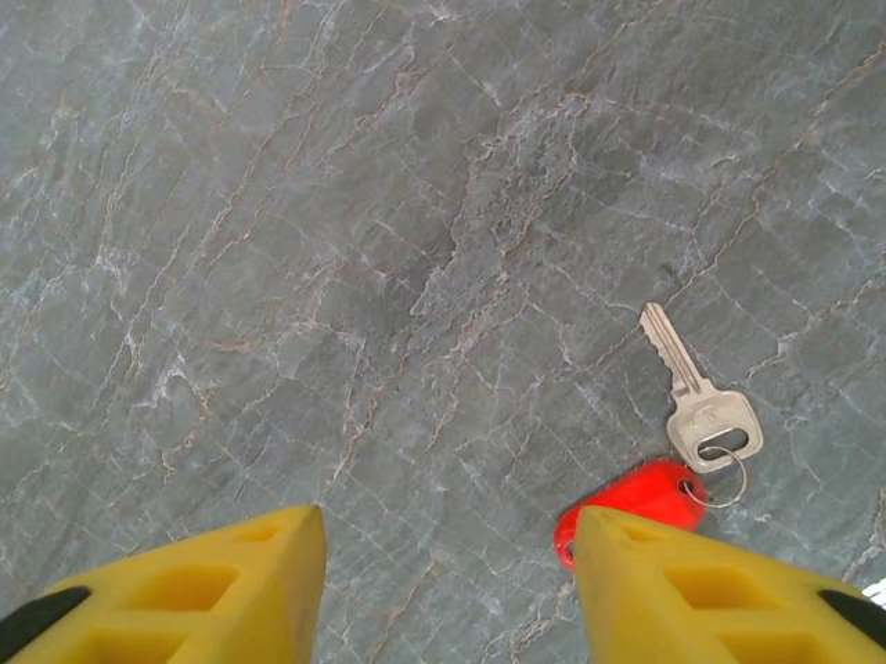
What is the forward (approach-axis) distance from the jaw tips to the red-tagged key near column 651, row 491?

55 millimetres

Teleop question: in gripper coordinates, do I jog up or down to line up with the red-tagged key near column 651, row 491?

Down

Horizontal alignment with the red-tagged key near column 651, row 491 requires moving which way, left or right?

Right

